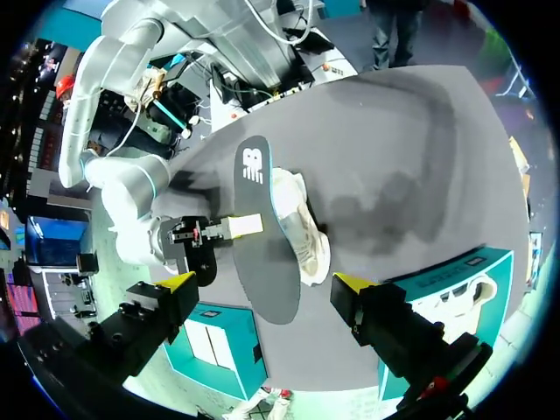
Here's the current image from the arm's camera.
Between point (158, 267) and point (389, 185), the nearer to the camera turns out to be point (389, 185).
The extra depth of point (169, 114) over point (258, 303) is 128.5 centimeters.
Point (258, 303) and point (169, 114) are 199.2 centimeters apart.
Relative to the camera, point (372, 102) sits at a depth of 41.3 centimeters.
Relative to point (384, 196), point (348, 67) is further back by 25.4 centimeters.
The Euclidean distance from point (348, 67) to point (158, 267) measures 131.0 centimeters.
